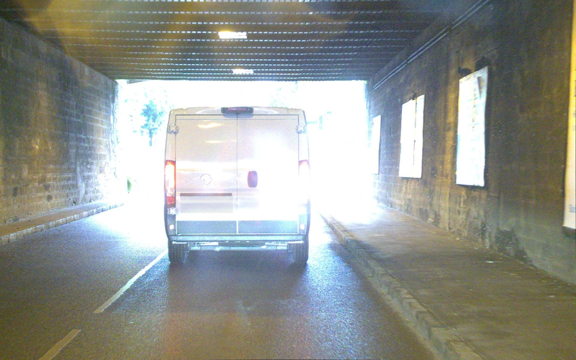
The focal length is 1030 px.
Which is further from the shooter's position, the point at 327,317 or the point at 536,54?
the point at 536,54

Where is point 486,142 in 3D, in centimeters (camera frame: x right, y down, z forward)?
(314, -53, 1608)

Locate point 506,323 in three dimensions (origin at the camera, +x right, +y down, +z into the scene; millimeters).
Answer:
(1813, 1205, 8453)

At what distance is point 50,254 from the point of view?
15921 mm

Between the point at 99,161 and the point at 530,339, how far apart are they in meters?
24.1

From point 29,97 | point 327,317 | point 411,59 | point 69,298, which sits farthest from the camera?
point 411,59

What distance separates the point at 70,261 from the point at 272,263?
9.64 ft

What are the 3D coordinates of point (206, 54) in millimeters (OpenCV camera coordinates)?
(-2298, -3491, 29740)

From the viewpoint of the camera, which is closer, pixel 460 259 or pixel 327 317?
pixel 327 317

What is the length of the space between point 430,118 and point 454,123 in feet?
10.3

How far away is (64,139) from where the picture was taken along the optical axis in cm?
2568

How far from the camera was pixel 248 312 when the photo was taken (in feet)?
32.3

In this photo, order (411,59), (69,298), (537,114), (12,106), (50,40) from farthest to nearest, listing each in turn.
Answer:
1. (411,59)
2. (50,40)
3. (12,106)
4. (537,114)
5. (69,298)

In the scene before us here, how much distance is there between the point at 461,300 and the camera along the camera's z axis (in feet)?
32.3

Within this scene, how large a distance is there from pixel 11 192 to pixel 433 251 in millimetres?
9624

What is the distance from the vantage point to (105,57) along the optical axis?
1232 inches

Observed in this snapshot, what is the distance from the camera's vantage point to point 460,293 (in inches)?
408

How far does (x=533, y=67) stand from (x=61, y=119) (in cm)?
1503

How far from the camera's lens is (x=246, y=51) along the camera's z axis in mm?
28312

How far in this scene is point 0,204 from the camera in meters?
19.6

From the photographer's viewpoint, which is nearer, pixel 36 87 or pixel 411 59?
pixel 36 87

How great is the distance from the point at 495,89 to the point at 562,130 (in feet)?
12.1

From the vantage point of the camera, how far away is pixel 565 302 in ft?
31.7
